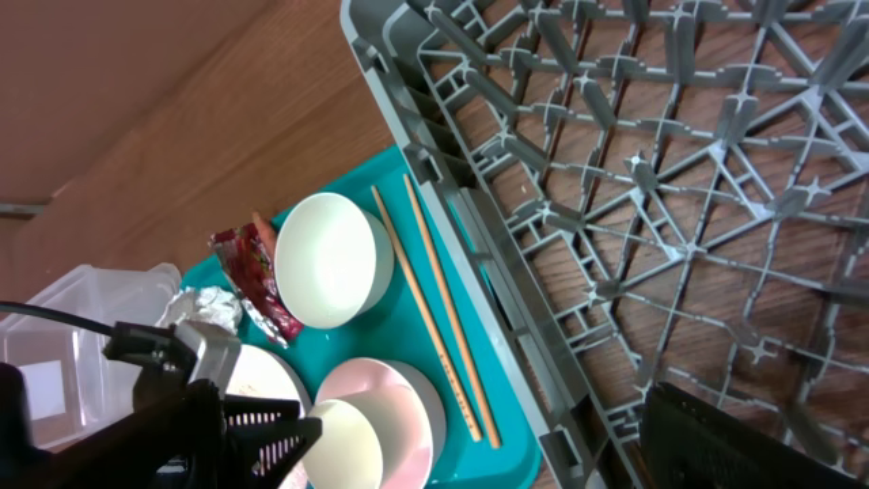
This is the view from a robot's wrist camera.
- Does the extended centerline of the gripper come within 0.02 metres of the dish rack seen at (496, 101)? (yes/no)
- No
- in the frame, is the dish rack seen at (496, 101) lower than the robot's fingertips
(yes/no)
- No
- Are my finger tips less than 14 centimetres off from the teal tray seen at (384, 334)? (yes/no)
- No
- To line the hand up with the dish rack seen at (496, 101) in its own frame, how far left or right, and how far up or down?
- Right by 4.8 centimetres and up by 3.0 centimetres
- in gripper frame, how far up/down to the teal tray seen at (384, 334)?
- Down by 17.5 centimetres
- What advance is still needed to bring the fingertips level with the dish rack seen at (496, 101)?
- 27.6 centimetres
